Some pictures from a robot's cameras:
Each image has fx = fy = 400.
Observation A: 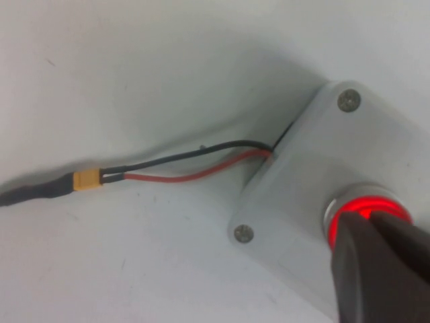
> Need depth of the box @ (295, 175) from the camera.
14.5cm
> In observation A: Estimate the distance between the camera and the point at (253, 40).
20.5cm
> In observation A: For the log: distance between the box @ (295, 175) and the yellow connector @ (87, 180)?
12.9cm
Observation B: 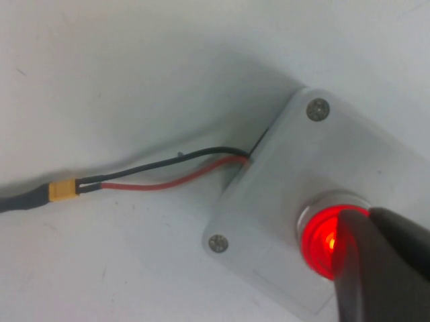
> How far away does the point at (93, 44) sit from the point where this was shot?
20.4cm
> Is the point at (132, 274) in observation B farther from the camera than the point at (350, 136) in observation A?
yes
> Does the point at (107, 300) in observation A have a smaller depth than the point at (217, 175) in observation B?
no
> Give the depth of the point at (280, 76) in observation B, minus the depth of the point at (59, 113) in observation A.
-3.4cm
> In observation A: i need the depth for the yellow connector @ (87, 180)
22.8cm
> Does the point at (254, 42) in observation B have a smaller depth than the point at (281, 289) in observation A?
yes
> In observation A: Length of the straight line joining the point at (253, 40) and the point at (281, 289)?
13.4cm
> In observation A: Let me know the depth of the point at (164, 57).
21.4cm
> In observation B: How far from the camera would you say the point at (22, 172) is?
22.4cm
